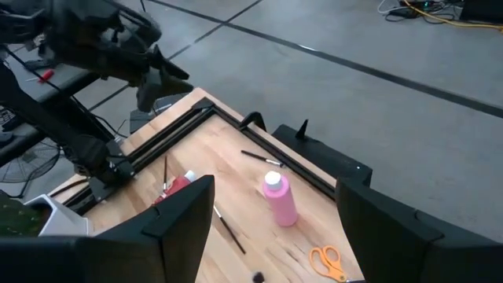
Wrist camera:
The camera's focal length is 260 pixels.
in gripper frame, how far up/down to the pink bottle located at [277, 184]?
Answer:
164mm down
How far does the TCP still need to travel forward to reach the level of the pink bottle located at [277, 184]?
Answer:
288mm
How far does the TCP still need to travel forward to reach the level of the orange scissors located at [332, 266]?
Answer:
268mm
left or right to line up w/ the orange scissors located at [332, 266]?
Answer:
right
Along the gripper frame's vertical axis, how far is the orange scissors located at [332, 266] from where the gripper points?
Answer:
330mm down
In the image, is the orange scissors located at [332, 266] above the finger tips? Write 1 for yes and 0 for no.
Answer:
0
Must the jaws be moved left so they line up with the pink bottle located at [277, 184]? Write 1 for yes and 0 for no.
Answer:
0
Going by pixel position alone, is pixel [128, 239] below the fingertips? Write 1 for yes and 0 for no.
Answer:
1
